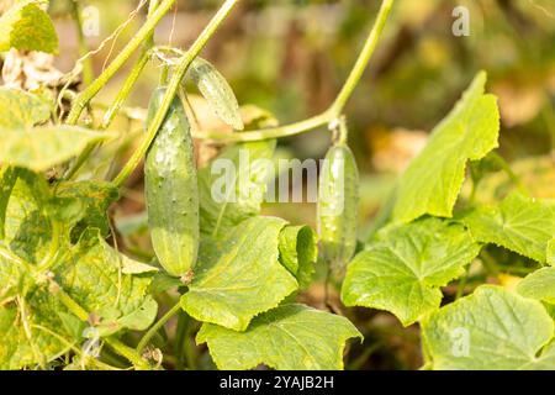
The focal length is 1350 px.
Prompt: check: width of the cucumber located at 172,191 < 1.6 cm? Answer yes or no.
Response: No

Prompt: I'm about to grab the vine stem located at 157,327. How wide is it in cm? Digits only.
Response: 0.4

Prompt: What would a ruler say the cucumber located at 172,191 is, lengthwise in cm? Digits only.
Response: 11.1

